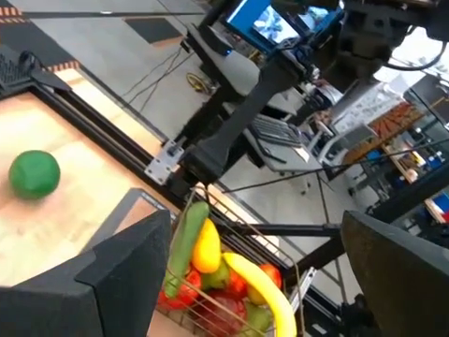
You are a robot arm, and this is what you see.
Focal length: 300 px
Determine whether the lime is positioned to the right of the gripper in the frame. Answer yes or no.
No

Are the gripper fingertips closer than 20 centimetres to the banana at (247, 270)? Answer yes or no.
No

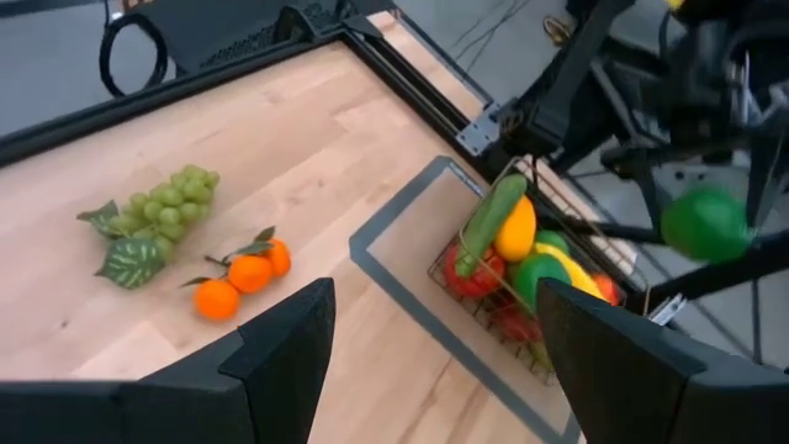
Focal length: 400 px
Determine whether the green leaf at (132, 265) is positioned to the right of the gripper in the frame. Answer yes or no.
No

Are the gripper fingertips closer than 100 centimetres to the basket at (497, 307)? Answer yes or no.
Yes

